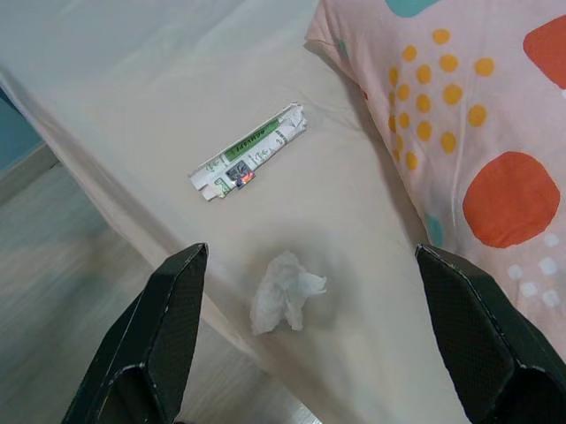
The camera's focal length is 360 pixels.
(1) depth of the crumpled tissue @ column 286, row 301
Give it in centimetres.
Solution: 31.8
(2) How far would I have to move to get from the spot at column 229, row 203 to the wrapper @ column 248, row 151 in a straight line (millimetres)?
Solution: 63
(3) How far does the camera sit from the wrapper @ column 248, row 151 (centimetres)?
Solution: 39.9
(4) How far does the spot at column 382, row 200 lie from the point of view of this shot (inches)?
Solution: 14.4
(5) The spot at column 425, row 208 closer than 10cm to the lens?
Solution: No.
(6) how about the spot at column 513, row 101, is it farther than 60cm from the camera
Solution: No.
